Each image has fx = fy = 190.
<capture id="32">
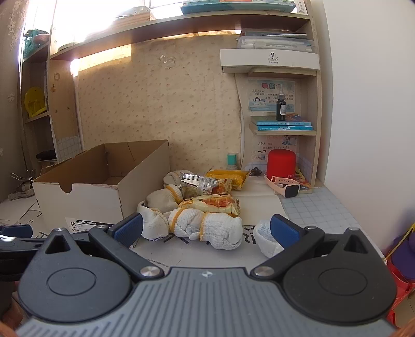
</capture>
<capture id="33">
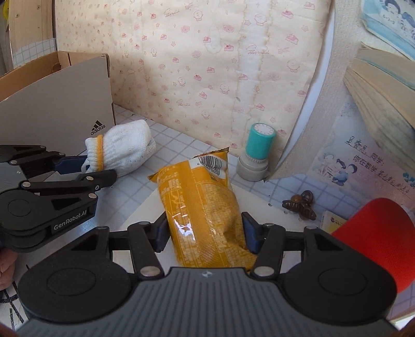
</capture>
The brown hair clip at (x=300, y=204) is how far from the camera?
7.4 inches
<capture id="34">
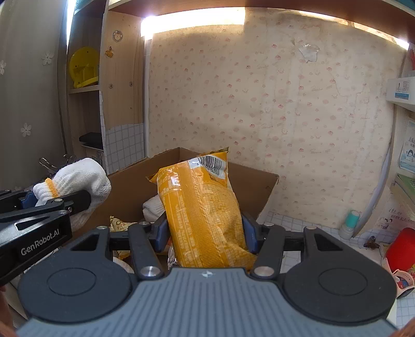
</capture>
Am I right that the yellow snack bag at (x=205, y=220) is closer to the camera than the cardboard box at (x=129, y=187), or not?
Yes
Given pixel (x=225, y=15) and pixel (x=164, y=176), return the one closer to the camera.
Pixel (x=164, y=176)
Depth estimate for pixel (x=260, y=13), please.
10.9 inches
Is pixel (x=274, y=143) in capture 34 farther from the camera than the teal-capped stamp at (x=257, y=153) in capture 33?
Yes
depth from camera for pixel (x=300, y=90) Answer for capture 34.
12.2 inches
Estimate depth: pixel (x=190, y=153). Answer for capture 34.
16.4 inches
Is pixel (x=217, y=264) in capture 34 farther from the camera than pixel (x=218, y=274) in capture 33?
Yes
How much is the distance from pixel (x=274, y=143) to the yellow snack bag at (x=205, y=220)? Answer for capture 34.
12.1 inches
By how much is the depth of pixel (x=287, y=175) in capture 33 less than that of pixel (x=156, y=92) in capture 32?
14.0 inches
